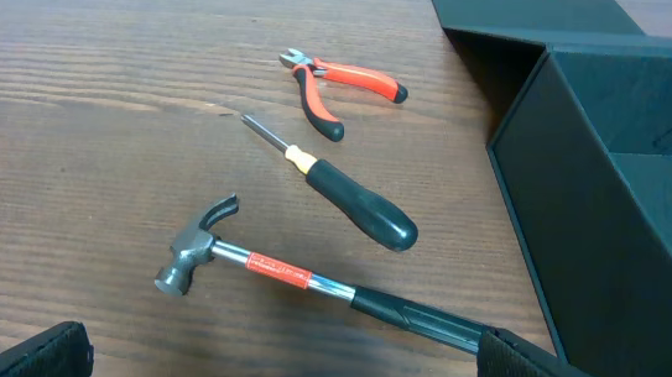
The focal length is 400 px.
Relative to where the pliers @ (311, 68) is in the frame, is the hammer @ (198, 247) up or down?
Down.
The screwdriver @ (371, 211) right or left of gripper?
Right.
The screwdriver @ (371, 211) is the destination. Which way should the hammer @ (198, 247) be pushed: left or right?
Right.
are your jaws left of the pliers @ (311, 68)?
Yes.
